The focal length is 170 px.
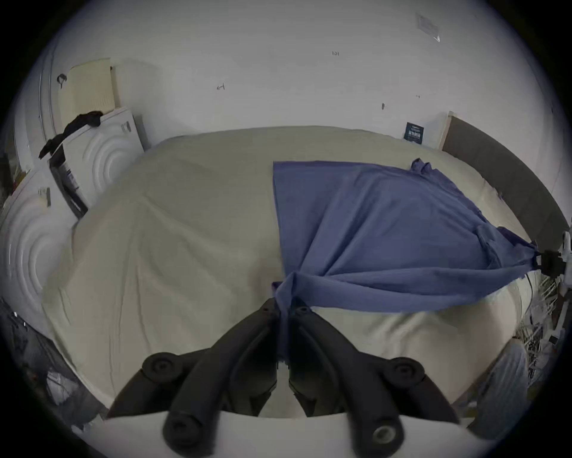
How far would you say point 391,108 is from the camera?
0.759m

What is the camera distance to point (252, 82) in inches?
27.11

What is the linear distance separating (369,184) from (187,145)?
0.781 metres

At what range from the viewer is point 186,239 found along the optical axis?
263 millimetres

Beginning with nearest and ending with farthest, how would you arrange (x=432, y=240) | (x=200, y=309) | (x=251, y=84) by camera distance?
(x=200, y=309)
(x=432, y=240)
(x=251, y=84)

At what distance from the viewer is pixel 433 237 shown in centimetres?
23.0

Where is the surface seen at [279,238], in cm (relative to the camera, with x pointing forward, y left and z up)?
(26.4, 1.1, -1.4)

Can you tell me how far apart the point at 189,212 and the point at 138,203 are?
0.211m

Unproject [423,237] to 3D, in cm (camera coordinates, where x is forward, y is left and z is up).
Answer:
(23.0, -23.7, -1.3)

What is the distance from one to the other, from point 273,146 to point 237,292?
51.3 cm

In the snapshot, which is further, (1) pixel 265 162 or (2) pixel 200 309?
(1) pixel 265 162

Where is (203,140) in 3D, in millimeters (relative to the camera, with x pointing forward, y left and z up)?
(695, 409, 441)

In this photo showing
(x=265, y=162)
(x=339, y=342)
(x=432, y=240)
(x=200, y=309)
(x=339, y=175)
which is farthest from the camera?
(x=265, y=162)

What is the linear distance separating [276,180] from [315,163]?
0.119m

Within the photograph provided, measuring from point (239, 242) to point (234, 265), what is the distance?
4.2cm

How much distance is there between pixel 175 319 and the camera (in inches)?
6.83

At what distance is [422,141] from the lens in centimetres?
87.8

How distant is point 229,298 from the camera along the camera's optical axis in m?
0.200

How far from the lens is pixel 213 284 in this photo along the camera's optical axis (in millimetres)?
212

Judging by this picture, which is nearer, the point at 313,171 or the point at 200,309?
the point at 200,309

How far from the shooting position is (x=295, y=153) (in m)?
0.507

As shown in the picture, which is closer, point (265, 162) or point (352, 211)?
point (352, 211)

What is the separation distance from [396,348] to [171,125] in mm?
1382
